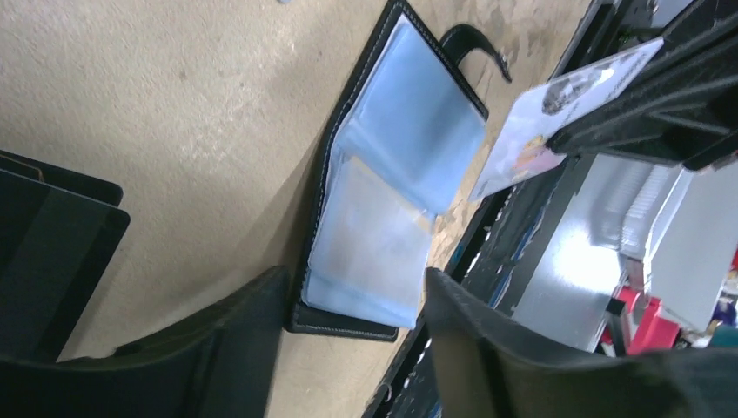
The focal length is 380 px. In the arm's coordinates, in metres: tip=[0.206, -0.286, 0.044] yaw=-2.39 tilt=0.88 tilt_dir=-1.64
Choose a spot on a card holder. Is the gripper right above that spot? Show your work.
Card holder: pixel (403, 134)
Where the gripper would land: (320, 255)
Gap right in the image ≈ 0.056 m
Gap up in the image ≈ 0.049 m
Image right, in the arm's axes = (cos(yaw), sin(yaw)) = (cos(-2.39), sin(-2.39)) = (-0.731, -0.683)
Image up, in the arm's axes = (-sin(yaw), cos(yaw)) = (0.683, -0.731)
Move = gap right × image right + gap up × image up = 0.056 × (-0.731, -0.683) + 0.049 × (0.683, -0.731) = (-0.007, -0.074) m
Goal = tip + move = (0.206, -0.286) + (-0.007, -0.074) = (0.199, -0.360) m
Length of the move = √((-0.007)² + (-0.074)²) = 0.074 m
Lined up (within 0.02 m)? 0.074 ≥ 0.02, so no
